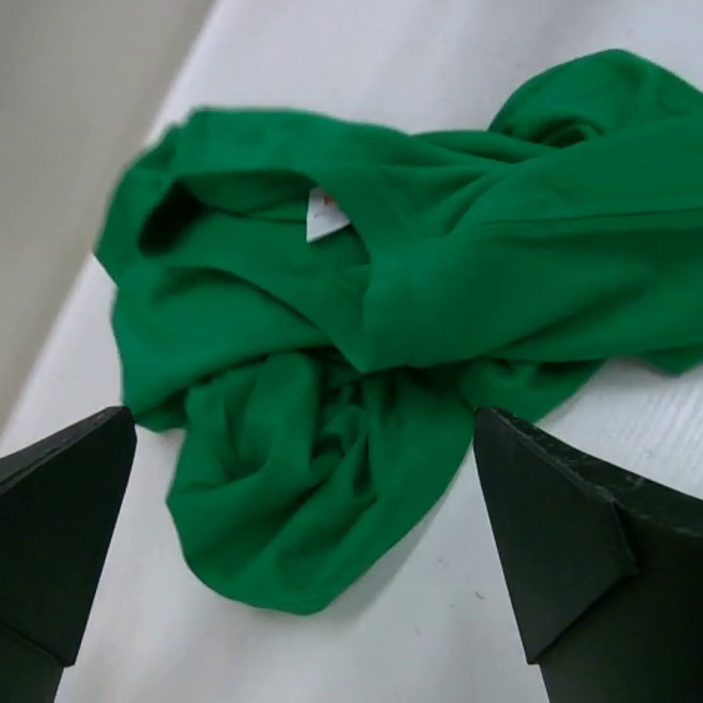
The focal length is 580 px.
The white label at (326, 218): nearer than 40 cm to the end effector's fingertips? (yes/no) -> Yes.
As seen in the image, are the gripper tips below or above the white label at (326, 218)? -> Below.
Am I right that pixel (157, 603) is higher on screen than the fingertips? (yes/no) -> No.
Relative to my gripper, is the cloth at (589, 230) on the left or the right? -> Right.
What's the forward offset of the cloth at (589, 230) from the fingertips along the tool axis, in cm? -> About 6.8 cm.
